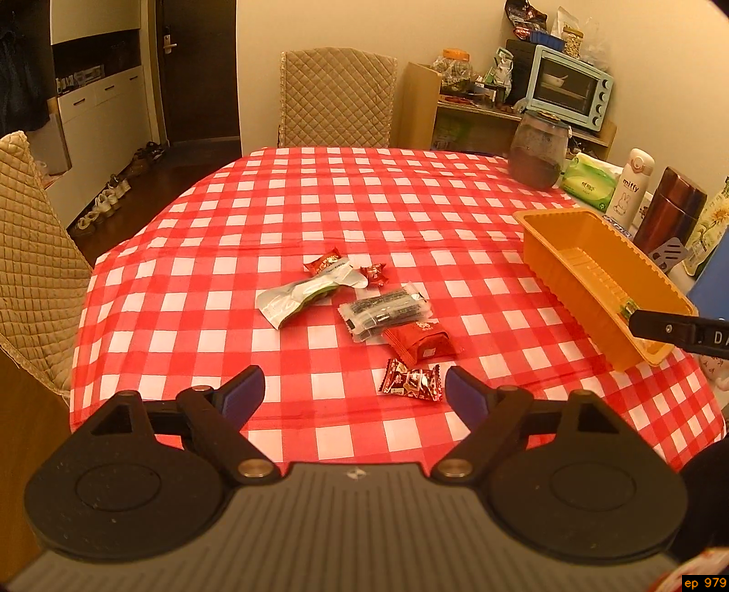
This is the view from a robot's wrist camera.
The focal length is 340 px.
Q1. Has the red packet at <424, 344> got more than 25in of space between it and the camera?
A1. No.

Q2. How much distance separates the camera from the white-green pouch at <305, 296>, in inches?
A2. 13.0in.

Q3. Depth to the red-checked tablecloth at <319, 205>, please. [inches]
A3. 20.0in.

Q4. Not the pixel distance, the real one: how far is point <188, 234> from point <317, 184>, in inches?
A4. 9.3in.

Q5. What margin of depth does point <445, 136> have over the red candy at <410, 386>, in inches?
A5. 44.9in.

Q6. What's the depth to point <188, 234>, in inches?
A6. 16.9in.

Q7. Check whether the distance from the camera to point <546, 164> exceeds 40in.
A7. No.

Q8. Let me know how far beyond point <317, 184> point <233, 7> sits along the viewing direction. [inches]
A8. 53.7in.

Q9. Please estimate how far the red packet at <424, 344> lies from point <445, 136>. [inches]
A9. 54.8in.

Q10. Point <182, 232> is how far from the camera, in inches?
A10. 17.1in.

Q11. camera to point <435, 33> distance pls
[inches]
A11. 43.8in.

